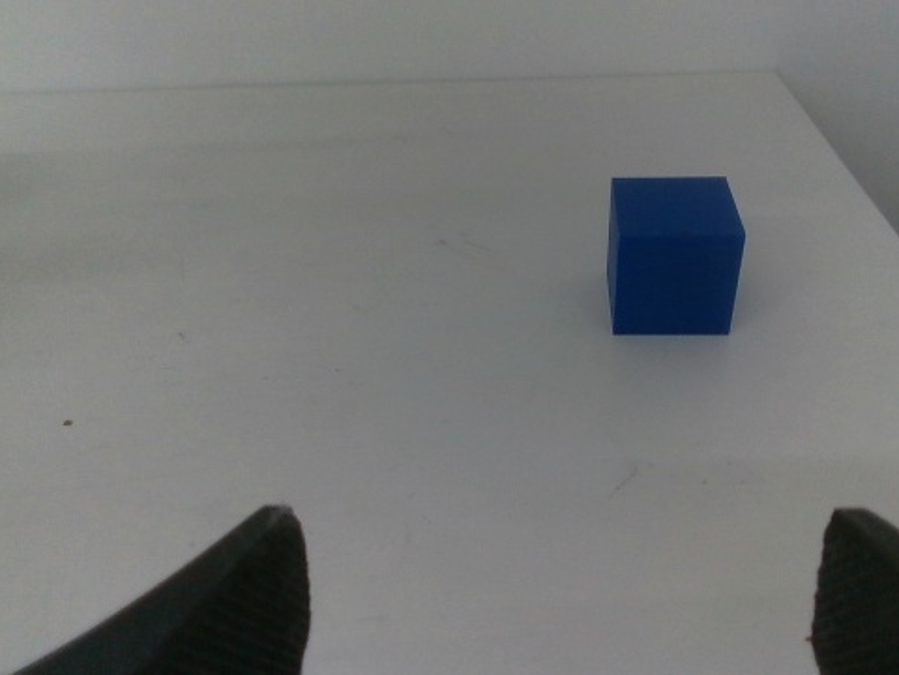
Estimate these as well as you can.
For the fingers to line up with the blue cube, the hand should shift 5.5 centimetres to the right.
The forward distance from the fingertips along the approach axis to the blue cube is 23.5 centimetres.
